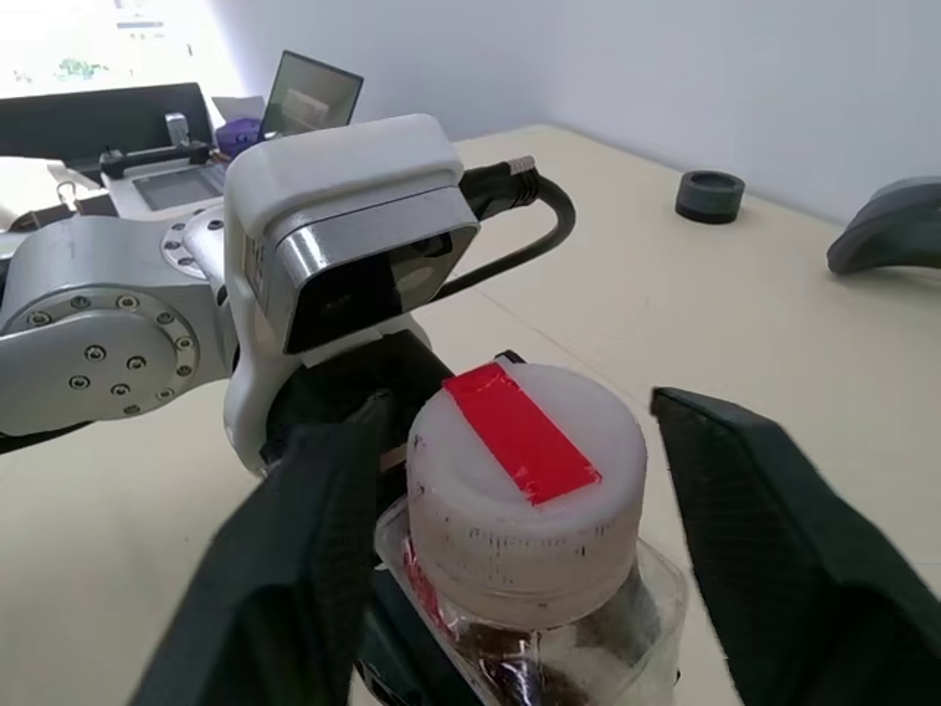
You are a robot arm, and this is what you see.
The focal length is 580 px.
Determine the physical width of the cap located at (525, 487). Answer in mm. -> 36
